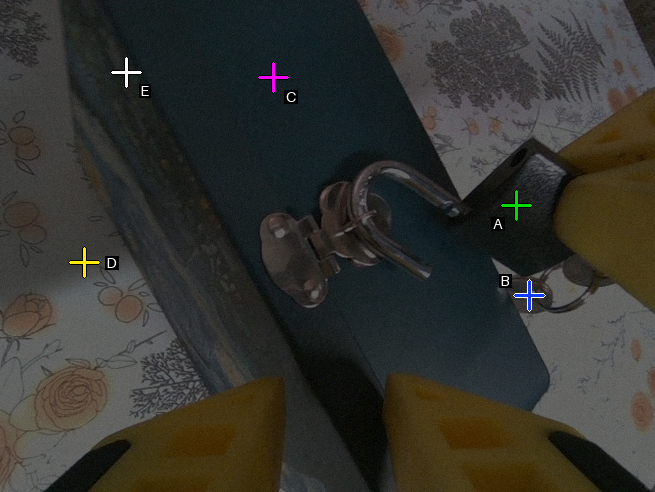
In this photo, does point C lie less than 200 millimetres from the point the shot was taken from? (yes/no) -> Yes.
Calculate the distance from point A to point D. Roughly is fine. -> 181 millimetres.
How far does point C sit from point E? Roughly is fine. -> 34 millimetres.
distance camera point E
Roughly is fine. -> 87 millimetres.
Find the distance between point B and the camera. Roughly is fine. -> 131 millimetres.
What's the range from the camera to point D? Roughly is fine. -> 183 millimetres.
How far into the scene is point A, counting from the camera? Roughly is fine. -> 102 millimetres.
